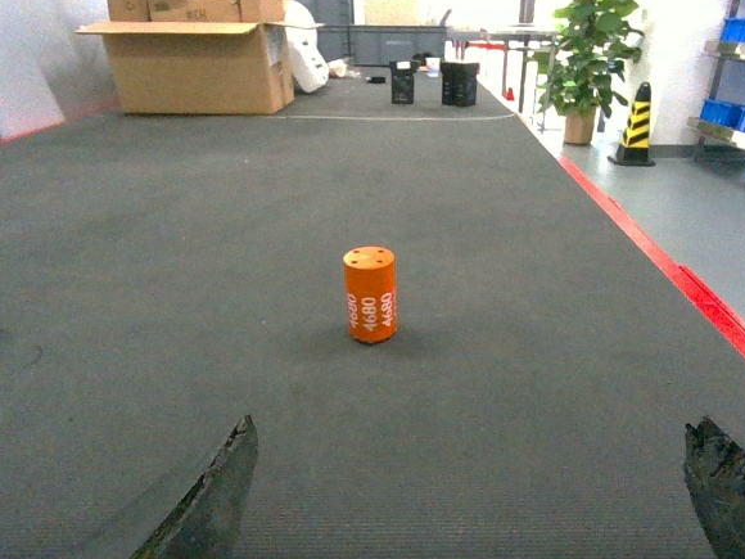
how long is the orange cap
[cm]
8.5 centimetres

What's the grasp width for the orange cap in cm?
4.1 centimetres

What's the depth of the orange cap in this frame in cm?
43.4 centimetres

